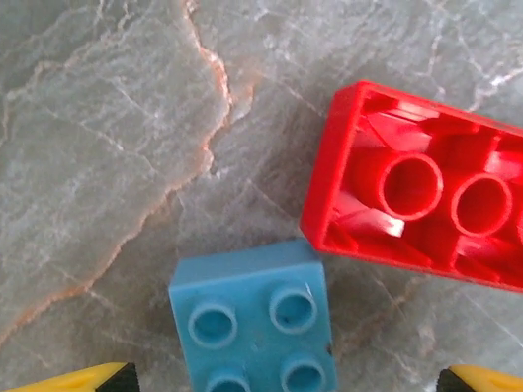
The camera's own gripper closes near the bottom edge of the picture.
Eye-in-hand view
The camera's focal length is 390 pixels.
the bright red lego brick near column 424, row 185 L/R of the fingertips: Right
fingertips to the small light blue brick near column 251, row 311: 2.6 cm
